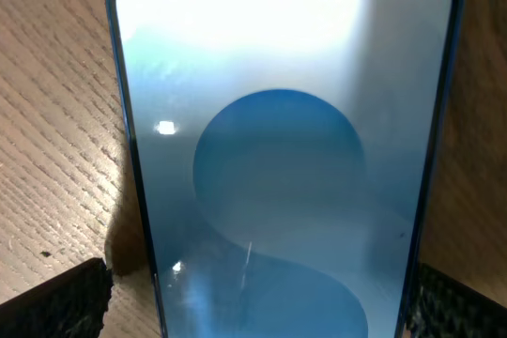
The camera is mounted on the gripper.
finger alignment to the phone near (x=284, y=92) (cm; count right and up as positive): 0.8, 5.6
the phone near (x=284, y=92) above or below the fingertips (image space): above
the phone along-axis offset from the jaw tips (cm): 0.7
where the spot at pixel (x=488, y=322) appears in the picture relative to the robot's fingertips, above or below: below
